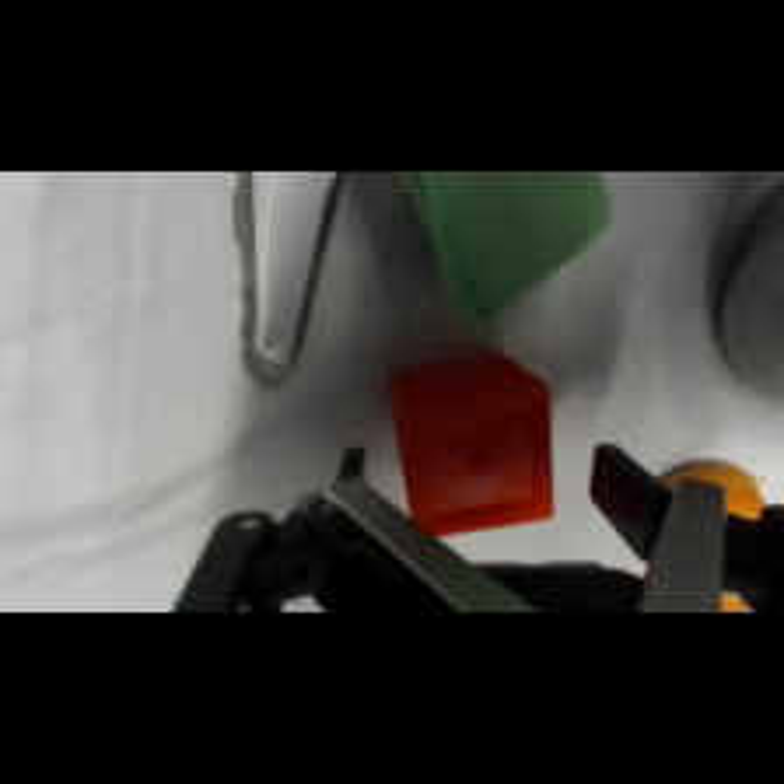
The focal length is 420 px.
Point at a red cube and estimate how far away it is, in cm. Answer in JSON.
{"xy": [470, 439], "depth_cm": 15.6}
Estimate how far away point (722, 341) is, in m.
0.20
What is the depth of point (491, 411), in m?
0.15
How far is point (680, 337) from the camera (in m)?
0.20
